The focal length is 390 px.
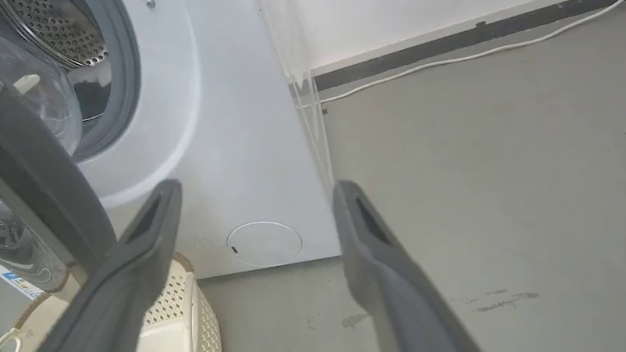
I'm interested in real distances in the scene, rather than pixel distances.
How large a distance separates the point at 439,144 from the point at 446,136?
0.083ft

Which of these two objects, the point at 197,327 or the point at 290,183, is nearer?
the point at 197,327

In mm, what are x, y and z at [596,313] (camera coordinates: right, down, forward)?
(335, 164, 507)

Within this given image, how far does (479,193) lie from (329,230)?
271mm

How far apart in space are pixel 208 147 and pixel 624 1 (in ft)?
3.305

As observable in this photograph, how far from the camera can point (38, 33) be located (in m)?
0.381

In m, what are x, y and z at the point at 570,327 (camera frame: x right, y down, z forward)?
(0.302, 0.180, 0.502)

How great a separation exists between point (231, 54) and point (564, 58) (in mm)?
771

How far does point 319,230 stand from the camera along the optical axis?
56.3cm

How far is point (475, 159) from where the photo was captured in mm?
727

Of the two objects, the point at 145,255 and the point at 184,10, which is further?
the point at 184,10

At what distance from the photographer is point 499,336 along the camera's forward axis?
0.511m

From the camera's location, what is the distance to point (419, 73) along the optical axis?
961 mm

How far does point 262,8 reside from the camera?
1.151 feet

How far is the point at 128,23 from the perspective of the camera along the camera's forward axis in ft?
1.179

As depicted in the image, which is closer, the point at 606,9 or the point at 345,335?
the point at 345,335

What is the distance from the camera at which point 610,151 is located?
26.23 inches
